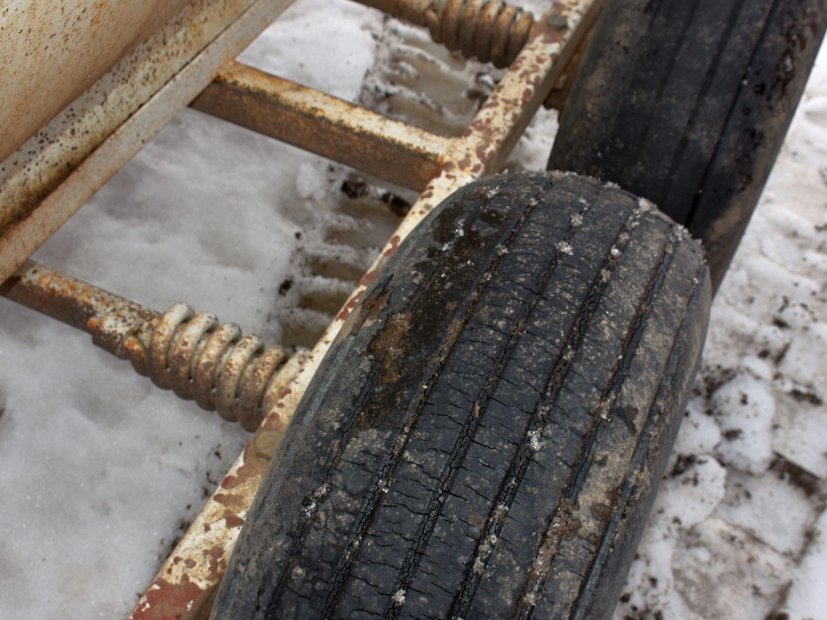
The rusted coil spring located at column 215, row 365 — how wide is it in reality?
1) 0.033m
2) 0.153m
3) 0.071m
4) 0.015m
3)
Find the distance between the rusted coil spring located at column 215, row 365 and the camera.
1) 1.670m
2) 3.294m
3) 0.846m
3)
